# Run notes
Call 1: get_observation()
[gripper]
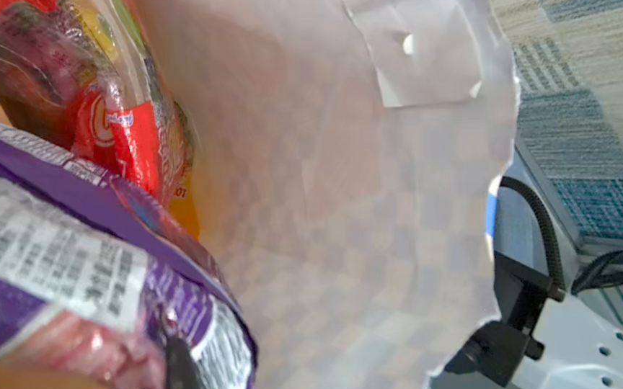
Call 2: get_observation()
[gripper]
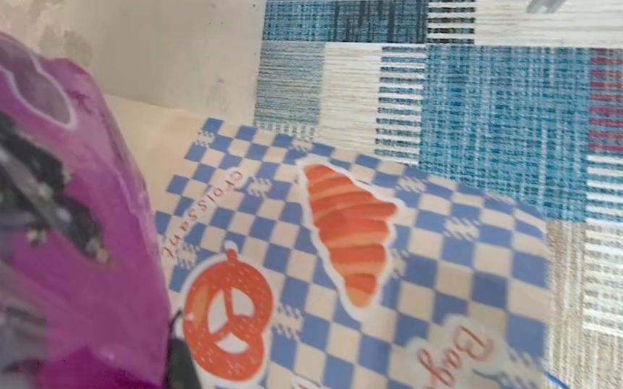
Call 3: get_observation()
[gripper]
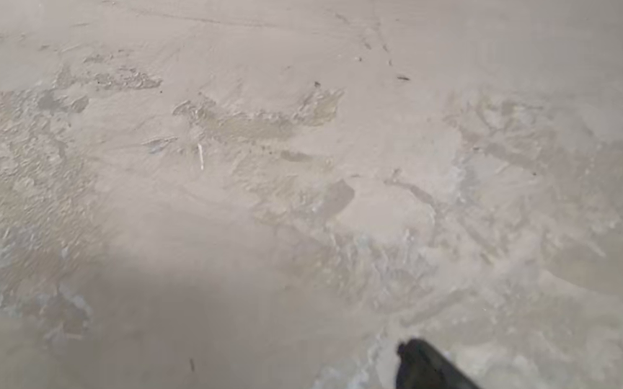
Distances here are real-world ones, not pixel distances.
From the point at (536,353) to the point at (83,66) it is 0.20 m.
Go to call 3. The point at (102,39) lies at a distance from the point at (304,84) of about 0.11 m.
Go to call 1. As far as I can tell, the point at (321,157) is 0.24 m from the camera.
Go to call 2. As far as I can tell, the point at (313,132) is 0.83 m from the camera.
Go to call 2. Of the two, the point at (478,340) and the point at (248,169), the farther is the point at (248,169).
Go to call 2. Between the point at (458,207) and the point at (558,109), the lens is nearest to the point at (458,207).
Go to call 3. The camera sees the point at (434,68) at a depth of 0.24 m.
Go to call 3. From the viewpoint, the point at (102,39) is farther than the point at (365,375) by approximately 0.05 m.
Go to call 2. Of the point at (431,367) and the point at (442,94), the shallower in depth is the point at (431,367).
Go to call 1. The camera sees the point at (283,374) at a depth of 0.19 m.
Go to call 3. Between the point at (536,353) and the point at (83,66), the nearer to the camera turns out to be the point at (536,353).
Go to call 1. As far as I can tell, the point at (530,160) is 0.76 m from the camera.
